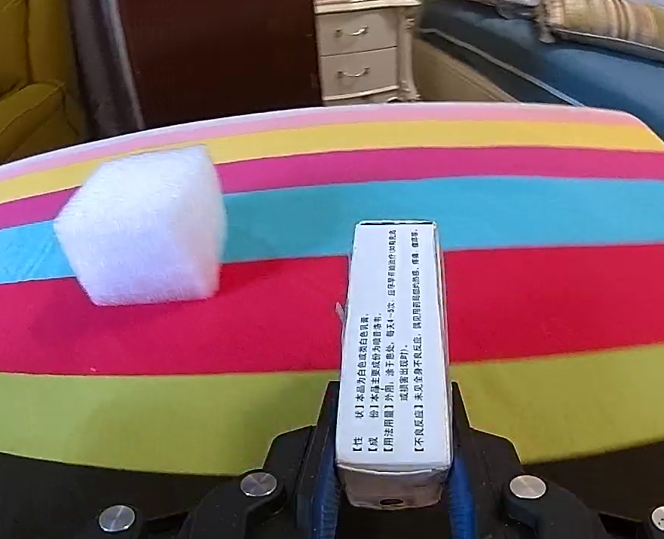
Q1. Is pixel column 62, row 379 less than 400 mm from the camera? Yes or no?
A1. yes

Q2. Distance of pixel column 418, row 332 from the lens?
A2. 110 mm

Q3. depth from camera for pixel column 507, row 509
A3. 71 mm

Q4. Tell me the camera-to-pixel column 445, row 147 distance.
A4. 295 mm

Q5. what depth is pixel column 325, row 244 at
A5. 231 mm

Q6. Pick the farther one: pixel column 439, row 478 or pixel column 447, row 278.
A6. pixel column 447, row 278

